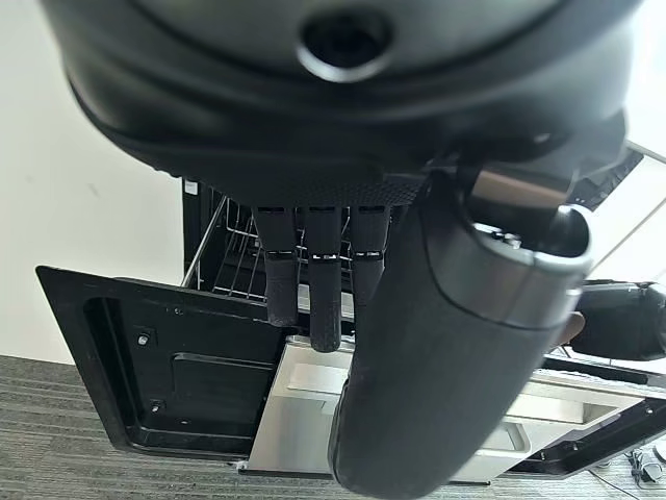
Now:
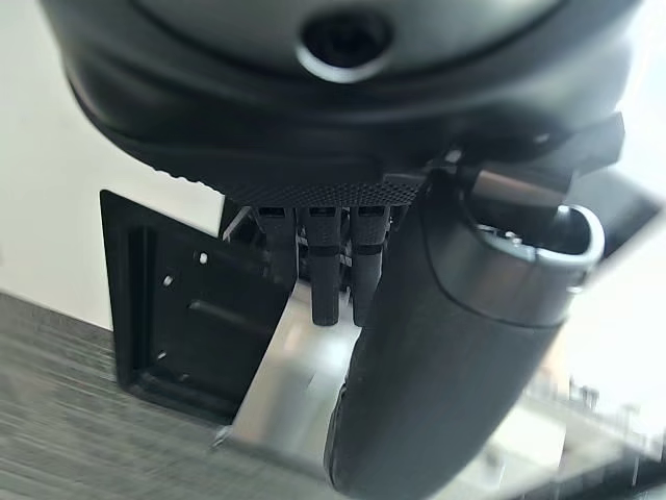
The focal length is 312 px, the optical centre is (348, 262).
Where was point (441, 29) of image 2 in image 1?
on the gripper
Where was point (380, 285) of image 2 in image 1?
on the gripper
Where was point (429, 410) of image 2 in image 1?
on the gripper
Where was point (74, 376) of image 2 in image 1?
[66, 424]
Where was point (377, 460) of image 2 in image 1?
on the gripper
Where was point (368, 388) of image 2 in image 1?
on the gripper
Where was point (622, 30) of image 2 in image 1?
on the gripper
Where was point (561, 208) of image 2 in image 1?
on the gripper
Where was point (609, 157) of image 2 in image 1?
on the gripper
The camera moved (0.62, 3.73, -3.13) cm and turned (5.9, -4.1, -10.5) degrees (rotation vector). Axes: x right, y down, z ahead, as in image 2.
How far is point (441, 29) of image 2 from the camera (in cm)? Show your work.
Same point in image 1: it moves with the camera, so can't triangulate
Depth by eye ≈ 4.0 cm
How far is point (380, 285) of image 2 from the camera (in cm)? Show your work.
Same point in image 1: it moves with the camera, so can't triangulate
Depth by eye ≈ 6.8 cm
